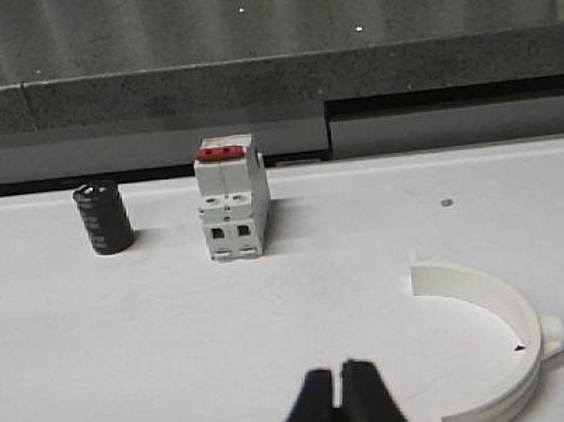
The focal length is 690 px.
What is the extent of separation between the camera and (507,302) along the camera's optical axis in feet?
1.205

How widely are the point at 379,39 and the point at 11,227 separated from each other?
32.5 centimetres

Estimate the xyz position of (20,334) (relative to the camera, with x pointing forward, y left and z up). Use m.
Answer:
(0.442, 0.161, -0.077)

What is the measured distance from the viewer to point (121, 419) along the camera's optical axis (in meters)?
0.361

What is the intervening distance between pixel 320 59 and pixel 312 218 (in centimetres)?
11.9

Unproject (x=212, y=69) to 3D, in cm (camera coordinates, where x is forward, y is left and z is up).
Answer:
(53.1, 5.2, 10.7)

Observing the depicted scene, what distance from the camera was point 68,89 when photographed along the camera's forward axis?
1.808 feet

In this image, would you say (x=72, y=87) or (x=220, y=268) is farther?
(x=72, y=87)

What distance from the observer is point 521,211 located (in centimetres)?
46.9

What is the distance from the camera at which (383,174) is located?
0.548 meters

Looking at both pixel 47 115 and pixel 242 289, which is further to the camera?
pixel 47 115

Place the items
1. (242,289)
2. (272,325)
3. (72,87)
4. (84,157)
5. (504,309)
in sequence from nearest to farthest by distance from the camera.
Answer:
(504,309), (272,325), (242,289), (72,87), (84,157)

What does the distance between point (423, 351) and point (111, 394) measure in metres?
0.169

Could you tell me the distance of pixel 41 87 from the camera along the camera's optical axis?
1.813 ft

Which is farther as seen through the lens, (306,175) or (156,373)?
(306,175)

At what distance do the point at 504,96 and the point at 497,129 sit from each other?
28 millimetres

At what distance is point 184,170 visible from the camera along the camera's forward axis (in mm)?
595

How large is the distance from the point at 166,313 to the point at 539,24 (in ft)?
1.092

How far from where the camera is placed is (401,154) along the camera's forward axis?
0.575m

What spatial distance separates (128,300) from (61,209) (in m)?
0.165

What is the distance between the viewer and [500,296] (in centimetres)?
37.3

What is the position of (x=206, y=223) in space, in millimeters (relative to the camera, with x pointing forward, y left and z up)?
(462, 49, -8)

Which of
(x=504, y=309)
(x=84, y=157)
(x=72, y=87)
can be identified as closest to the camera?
(x=504, y=309)
